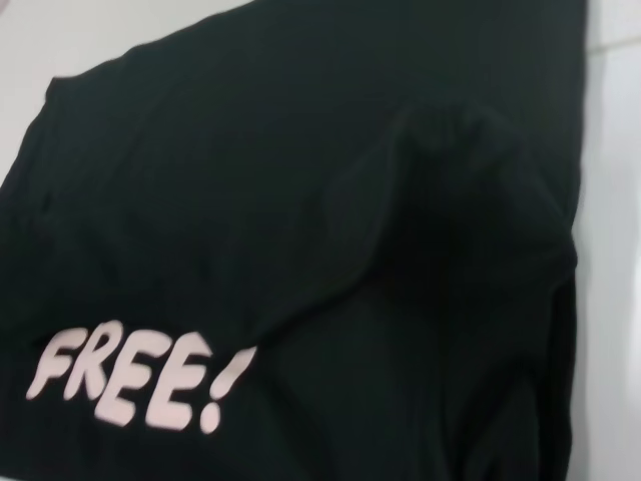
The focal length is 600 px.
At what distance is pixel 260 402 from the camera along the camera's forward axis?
285 millimetres

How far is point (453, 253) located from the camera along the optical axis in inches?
11.06

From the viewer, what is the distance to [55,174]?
530 millimetres

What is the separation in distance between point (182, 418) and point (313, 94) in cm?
22.3

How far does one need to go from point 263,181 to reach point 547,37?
0.598ft

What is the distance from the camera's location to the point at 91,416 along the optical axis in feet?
1.113

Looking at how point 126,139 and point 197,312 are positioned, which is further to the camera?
point 126,139

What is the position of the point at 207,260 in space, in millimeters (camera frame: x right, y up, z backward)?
(-72, -11, -370)

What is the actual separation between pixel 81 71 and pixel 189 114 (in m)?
0.247

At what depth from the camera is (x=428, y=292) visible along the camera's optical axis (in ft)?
0.914

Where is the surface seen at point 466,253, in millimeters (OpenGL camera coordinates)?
(64, -5, -278)

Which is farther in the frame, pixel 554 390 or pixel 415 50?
pixel 415 50

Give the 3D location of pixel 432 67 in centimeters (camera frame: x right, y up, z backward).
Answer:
(6.3, 10.5, -36.4)

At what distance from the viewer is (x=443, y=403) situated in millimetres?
247

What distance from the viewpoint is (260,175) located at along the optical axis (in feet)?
1.273

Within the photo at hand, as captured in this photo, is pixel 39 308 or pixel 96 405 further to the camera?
pixel 39 308

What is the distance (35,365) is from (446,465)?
279mm

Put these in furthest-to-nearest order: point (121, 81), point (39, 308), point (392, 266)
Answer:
point (121, 81) → point (39, 308) → point (392, 266)

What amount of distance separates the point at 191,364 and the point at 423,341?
0.422 ft

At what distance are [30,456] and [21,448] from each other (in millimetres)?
11

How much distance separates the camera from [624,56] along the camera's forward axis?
0.300 meters

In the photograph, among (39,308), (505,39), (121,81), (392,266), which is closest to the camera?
(392,266)

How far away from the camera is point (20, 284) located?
1.471 feet
